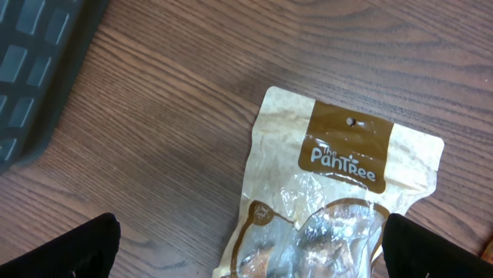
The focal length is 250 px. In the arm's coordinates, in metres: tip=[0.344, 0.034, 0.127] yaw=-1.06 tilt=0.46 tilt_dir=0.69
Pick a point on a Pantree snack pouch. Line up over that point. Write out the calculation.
Pantree snack pouch: at (341, 169)
Going straight down, the gripper lands at: (258, 178)
Error right in the image ≈ 0.067 m
Error up in the image ≈ 0.011 m
Image right, in the arm's axes = (cos(yaw), sin(yaw)) = (cos(-1.06), sin(-1.06)) = (0.489, -0.872)
Image up, in the arm's axes = (-sin(yaw), cos(yaw)) = (0.872, 0.489)
Move = error right × image right + error up × image up = 0.067 × (0.489, -0.872) + 0.011 × (0.872, 0.489) = (0.042, -0.053) m
Goal = tip + move = (0.344, 0.034) + (0.042, -0.053) = (0.386, -0.019) m
Length of the move = √(0.042² + (-0.053)²) = 0.068 m
Lined up already (within 0.02 m)? 0.068 ≥ 0.02, so no
